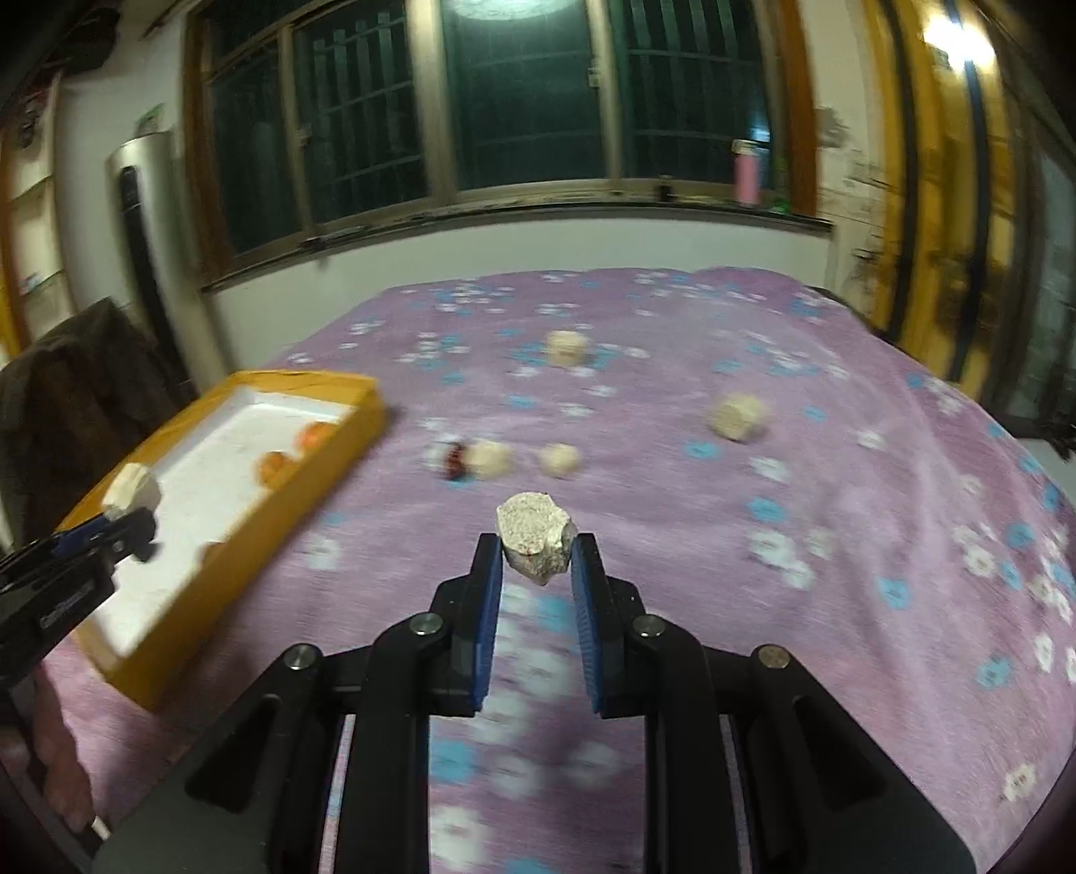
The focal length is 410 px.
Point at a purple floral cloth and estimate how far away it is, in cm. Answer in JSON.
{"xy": [840, 538], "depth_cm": 18.0}
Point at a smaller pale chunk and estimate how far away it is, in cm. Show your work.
Pixel: (535, 532)
Opposite edges: (512, 496), (560, 573)
Apparent size = √((560 - 512)² + (573 - 496)²) = 91 px
Real size ≈ 2.8 cm
Distance from the camera = focal length · real size / apparent size = 410 · 2.8 / 91 = 12.6 cm
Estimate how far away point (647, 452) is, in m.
0.273
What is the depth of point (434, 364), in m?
0.432
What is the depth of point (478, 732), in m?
0.136
